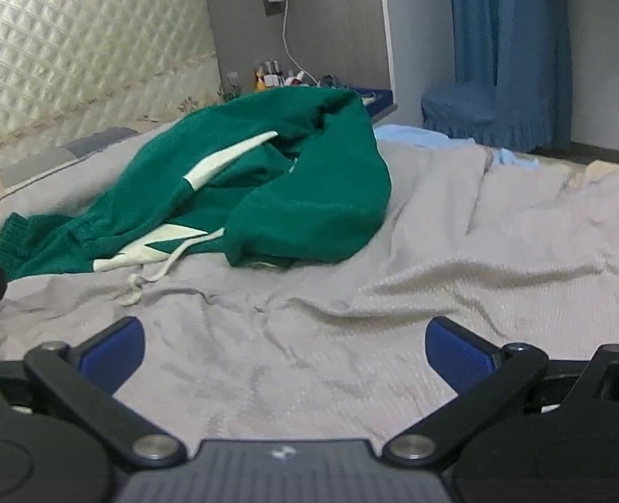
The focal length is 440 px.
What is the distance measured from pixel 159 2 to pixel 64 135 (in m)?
0.486

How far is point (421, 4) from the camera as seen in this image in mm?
1527

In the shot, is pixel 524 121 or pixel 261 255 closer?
pixel 261 255

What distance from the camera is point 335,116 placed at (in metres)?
0.806

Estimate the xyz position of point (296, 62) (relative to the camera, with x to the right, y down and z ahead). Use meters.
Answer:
(-0.047, -0.744, 1.618)

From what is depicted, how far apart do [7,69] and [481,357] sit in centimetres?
112.5

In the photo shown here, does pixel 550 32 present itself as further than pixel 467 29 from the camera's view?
No

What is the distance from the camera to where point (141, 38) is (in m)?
1.065

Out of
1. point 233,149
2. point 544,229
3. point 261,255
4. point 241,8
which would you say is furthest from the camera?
point 241,8

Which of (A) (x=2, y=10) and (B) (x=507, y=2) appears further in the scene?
(B) (x=507, y=2)

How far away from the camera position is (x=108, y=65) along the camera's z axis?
1.011 meters

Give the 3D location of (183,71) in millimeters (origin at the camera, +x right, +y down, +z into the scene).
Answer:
(-382, -551, 1222)

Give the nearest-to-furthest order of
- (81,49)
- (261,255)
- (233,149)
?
(261,255) < (233,149) < (81,49)

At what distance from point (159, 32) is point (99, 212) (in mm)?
723

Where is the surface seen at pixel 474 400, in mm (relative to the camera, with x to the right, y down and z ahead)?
(30, 27, 71)

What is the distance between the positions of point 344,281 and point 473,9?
1.926 m

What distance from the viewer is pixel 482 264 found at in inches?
16.66

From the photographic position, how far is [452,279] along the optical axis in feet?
1.410

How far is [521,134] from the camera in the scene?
57.06 inches

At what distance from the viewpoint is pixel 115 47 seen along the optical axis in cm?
101.2

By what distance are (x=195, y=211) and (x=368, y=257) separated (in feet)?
0.947

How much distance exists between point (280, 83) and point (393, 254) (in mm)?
1239

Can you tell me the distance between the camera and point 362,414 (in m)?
0.332
